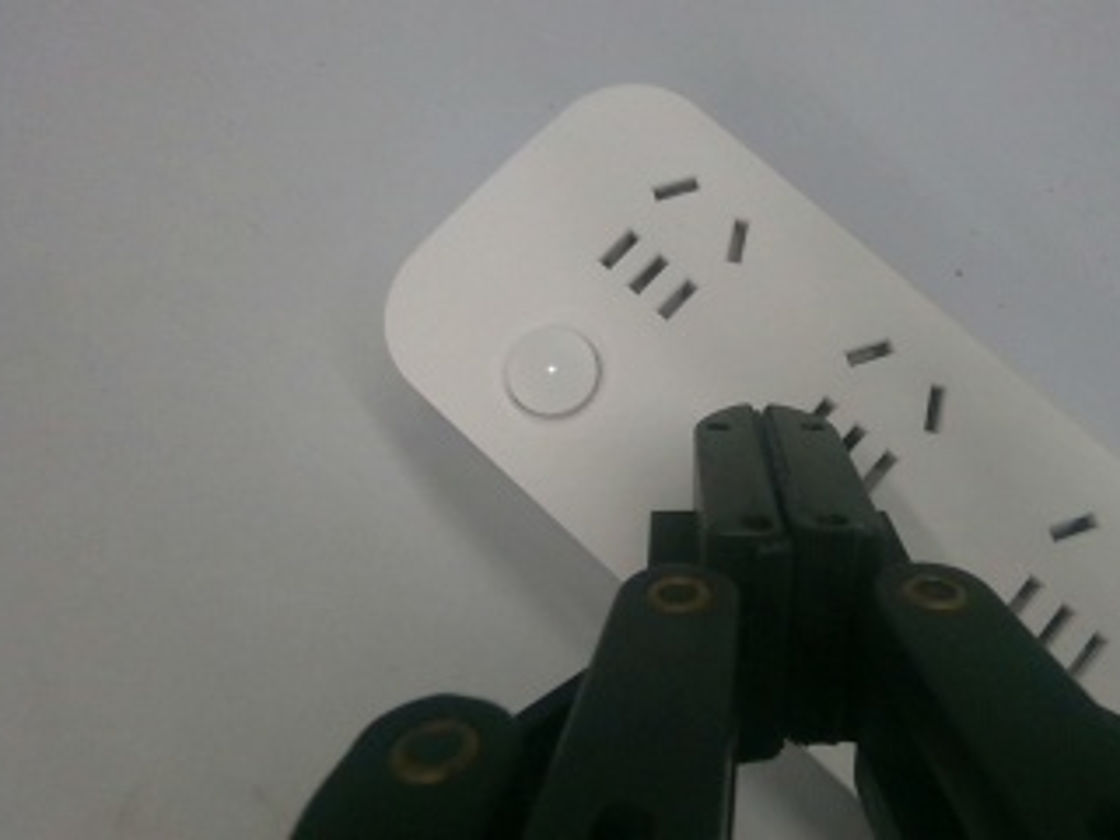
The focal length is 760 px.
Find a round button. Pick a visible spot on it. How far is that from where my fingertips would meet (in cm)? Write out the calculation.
Where the fingertips would meet: pixel (734, 464), depth ≈ 11.2 cm
Round button: pixel (554, 358), depth ≈ 11.8 cm
Ahead = object depth - fingertip depth = 11.8 - 11.2 = 0.6 cm
Right of the fingertips ≈ -2.7 cm
Down from the fingertips ≈ -1.6 cm
Total distance = √(ahead² + right² + down²) = √(0.6² + (-2.7)² + (-1.6)²) = 3.2 cm
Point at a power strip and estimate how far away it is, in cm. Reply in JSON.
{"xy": [635, 292], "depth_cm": 12.2}
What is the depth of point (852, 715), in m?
0.076
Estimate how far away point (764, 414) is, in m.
0.117
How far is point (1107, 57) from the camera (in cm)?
17.2
